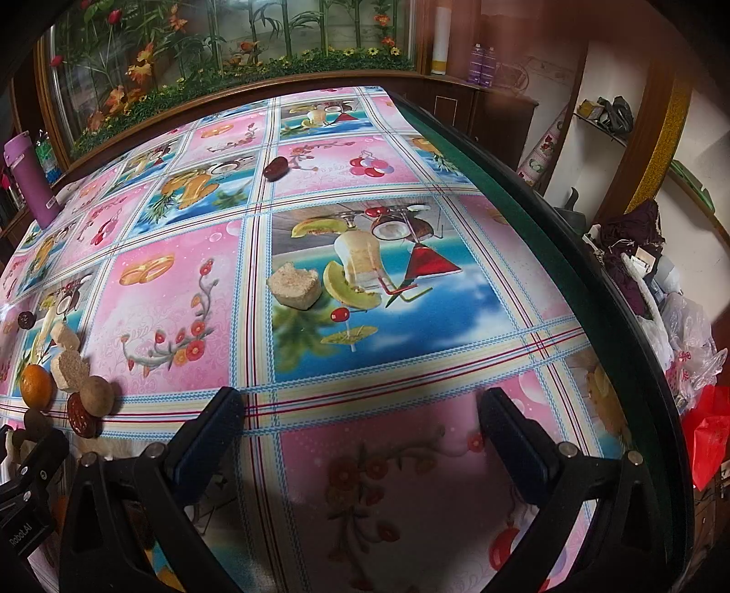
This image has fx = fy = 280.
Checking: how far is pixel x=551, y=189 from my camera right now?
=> 912 mm
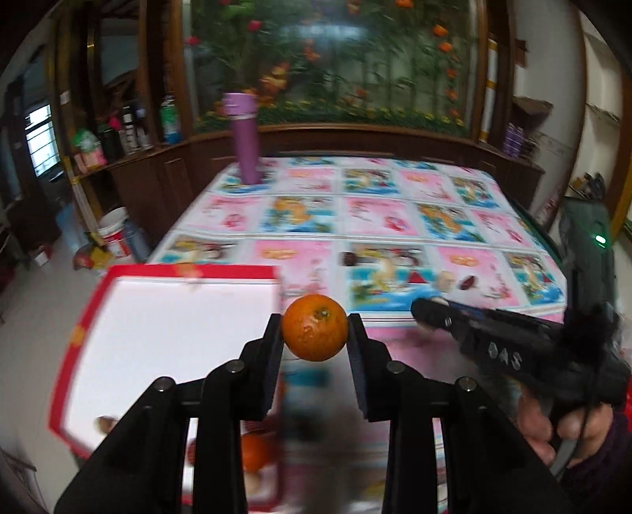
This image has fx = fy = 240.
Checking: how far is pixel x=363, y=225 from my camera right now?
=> 403 mm
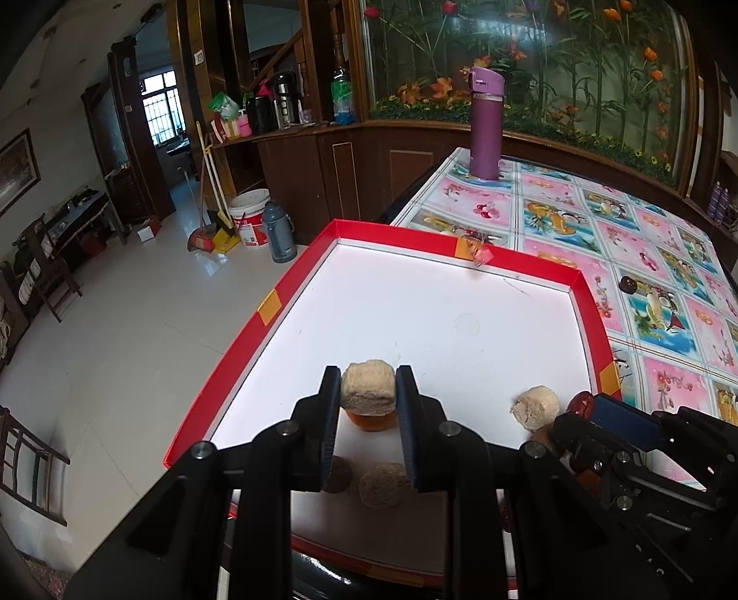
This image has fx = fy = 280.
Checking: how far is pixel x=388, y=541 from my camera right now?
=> 107 mm
